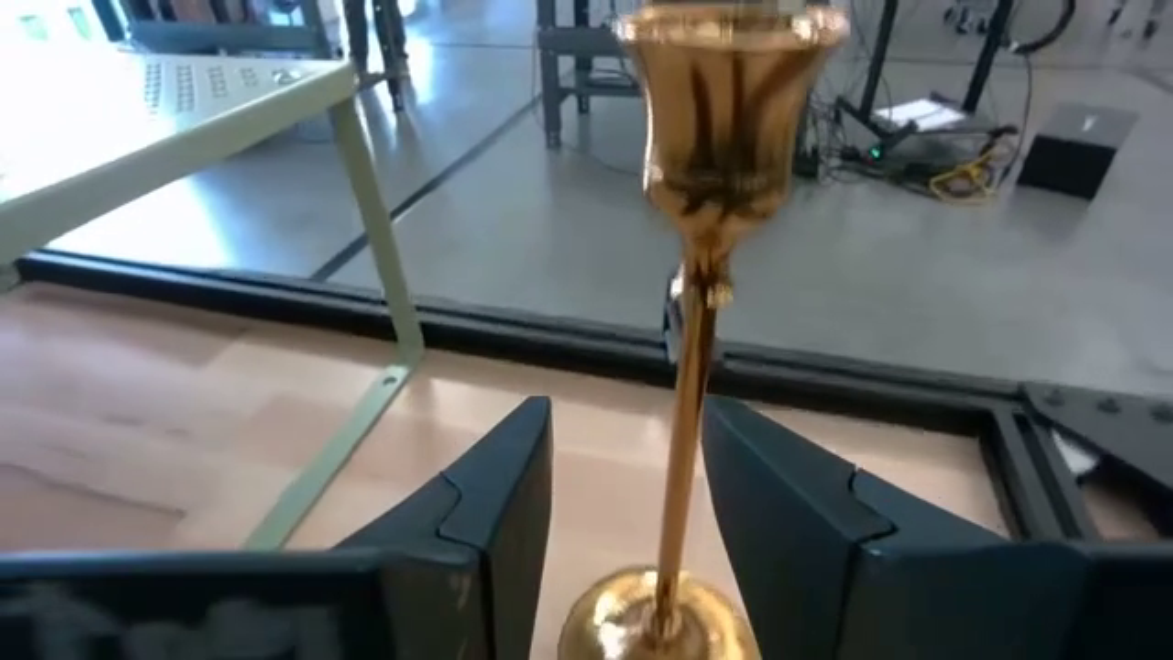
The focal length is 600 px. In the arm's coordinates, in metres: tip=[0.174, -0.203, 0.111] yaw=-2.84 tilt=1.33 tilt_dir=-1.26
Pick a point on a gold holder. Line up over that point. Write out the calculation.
Gold holder: pixel (706, 275)
Spot straight below the gripper: below the picture
Gap right in the picture: about 0.012 m
Gap up in the picture: about 0.011 m
Picture right, in the arm's axes = (cos(yaw), sin(yaw)) = (cos(-2.84), sin(-2.84)) = (-0.955, -0.297)
Picture up, in the arm's axes = (-sin(yaw), cos(yaw)) = (0.297, -0.955)
Move = gap right * picture right + gap up * picture up = 0.012 * (-0.955, -0.297) + 0.011 * (0.297, -0.955) = (-0.008, -0.014) m
Target = tip + move = (0.174, -0.203) + (-0.008, -0.014) = (0.166, -0.217) m
Distance to move = sqrt((-0.008)^2 + (-0.014)^2) = 0.016 m
Lined up before the move (within 0.02 m)? 0.016 < 0.02, so yes
